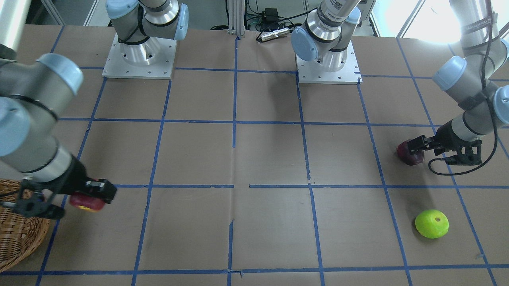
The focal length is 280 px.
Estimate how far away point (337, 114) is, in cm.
100.6
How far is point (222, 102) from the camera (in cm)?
101.0
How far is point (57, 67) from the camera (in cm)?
47.1
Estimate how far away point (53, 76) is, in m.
0.464
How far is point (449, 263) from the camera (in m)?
0.771
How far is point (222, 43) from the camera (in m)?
1.159
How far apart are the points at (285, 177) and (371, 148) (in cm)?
32.4
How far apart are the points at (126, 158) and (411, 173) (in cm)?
92.0
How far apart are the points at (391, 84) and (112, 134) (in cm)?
105.1
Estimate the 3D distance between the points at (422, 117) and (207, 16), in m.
1.879
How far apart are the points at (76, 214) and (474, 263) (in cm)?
113.0
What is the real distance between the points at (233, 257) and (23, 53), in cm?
113.6
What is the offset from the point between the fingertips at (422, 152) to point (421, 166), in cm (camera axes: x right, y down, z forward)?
1.2, 4.6, 2.6
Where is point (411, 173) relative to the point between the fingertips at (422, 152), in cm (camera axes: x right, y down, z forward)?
-2.0, 6.8, 2.7
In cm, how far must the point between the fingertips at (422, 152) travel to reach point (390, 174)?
11.8
